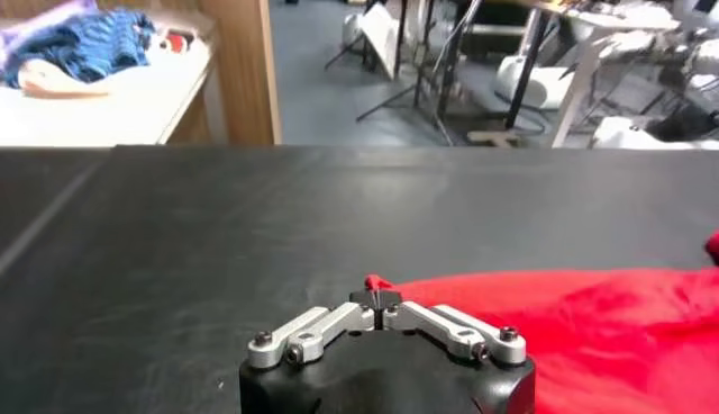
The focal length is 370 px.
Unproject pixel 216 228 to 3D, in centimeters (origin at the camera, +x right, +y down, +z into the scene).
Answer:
(-13.2, 1.9, 33.9)

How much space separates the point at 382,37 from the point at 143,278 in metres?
3.020

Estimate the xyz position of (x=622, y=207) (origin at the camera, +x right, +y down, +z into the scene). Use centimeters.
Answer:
(29.3, -0.1, 40.8)

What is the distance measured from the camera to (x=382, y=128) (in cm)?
229.3

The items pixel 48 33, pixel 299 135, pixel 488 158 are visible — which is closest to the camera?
pixel 488 158

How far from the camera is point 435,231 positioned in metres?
0.357

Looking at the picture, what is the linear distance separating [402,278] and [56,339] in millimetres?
248

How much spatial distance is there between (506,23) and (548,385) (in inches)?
157.48

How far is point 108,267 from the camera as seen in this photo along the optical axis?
295mm

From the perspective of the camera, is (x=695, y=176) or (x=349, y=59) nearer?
(x=695, y=176)

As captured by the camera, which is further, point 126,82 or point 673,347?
point 126,82

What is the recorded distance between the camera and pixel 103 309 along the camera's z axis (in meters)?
0.264

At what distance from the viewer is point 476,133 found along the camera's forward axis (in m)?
2.277

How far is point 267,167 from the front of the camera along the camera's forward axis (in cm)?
42.3

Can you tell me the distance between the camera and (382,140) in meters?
2.173

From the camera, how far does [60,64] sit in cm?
54.9

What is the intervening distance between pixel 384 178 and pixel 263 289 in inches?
7.68

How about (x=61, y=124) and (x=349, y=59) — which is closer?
(x=61, y=124)

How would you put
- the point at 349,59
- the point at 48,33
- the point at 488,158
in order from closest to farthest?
the point at 488,158 < the point at 48,33 < the point at 349,59

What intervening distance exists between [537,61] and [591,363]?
121.96 inches

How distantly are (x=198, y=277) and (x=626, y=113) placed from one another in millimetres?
3211

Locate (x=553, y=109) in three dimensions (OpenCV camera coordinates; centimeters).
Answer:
(138.5, -70.6, 263.3)

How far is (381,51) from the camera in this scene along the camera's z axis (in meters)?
2.871
